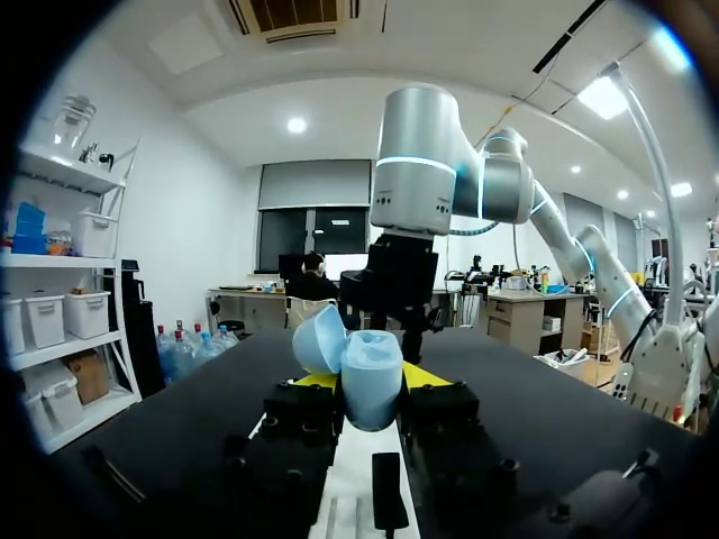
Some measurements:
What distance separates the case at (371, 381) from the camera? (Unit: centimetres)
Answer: 9
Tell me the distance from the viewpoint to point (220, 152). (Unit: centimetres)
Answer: 221
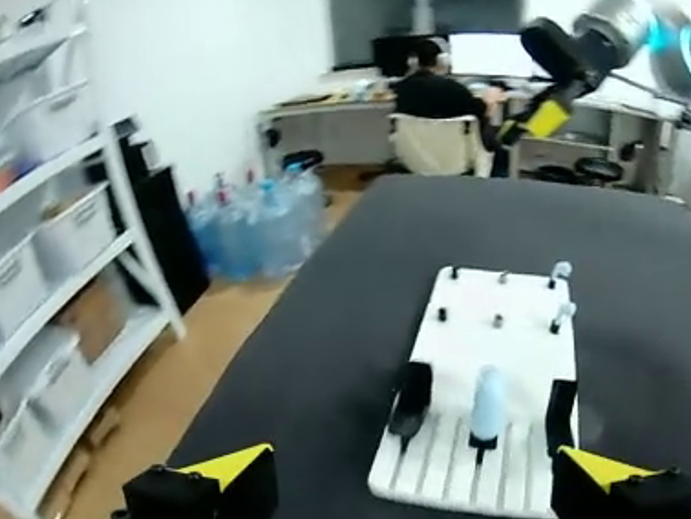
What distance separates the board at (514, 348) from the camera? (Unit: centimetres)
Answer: 34
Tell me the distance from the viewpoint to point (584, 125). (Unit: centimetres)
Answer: 214
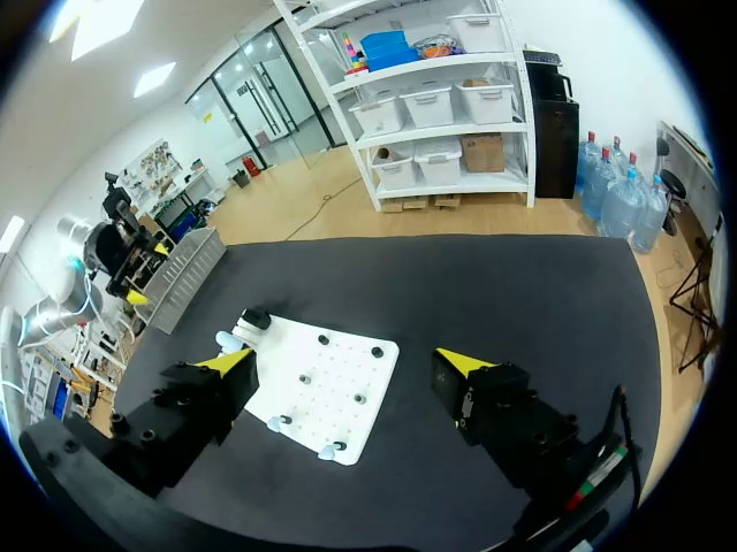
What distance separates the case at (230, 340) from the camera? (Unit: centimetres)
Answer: 32
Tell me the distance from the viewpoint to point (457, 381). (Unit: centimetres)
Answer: 8
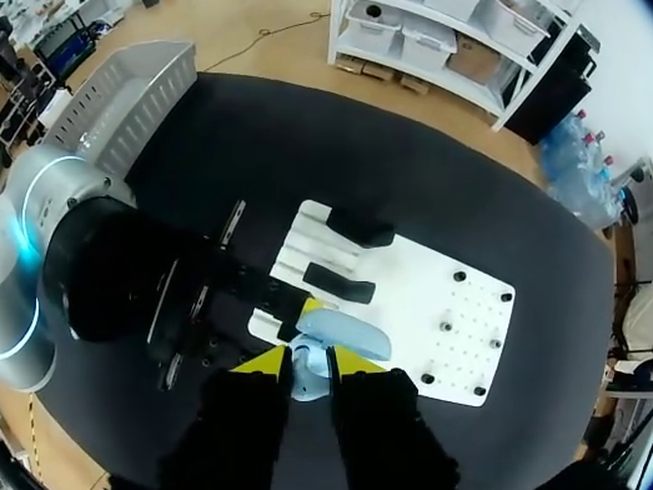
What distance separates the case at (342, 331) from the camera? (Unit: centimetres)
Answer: 12
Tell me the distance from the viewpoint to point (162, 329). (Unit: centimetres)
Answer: 13
